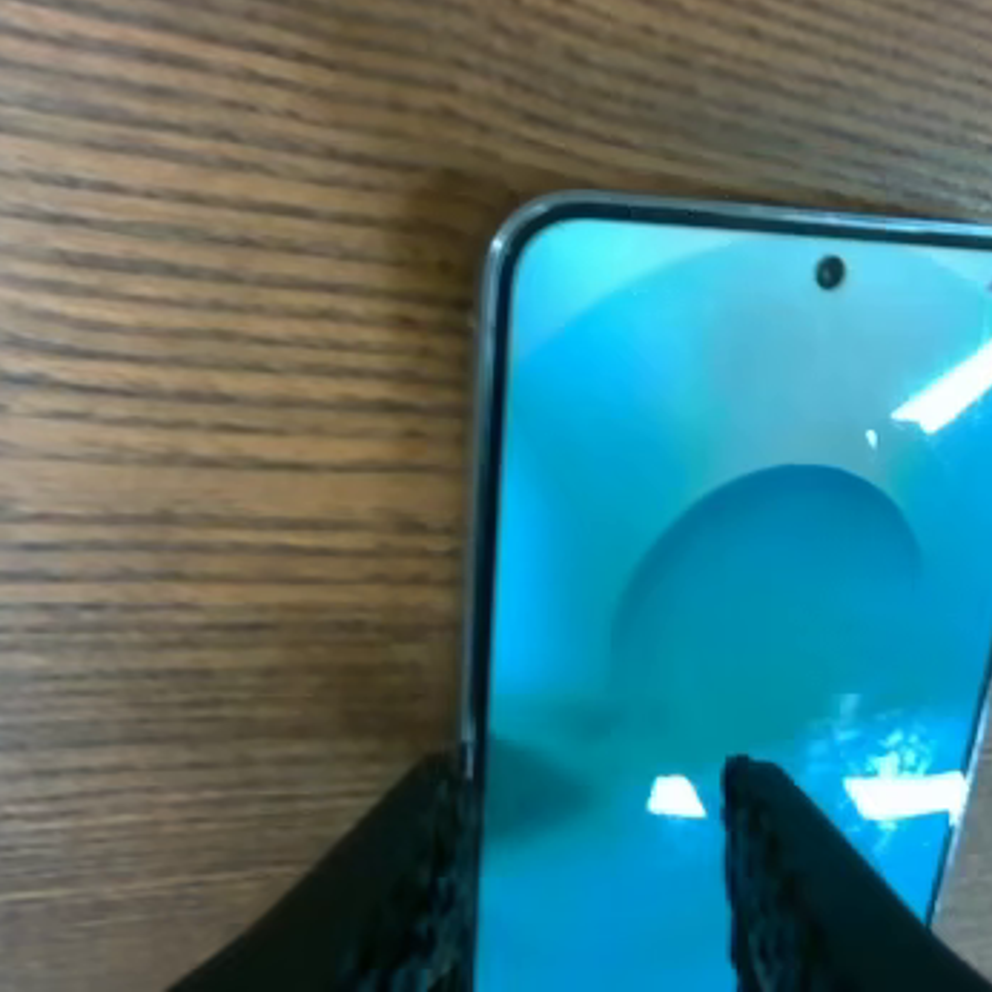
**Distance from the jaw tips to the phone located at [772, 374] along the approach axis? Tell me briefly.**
Roughly 0.7 inches ahead of the tips.

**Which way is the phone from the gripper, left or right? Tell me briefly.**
That's right.

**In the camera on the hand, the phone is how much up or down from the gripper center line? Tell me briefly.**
That's 1.6 inches up, gripper frame.

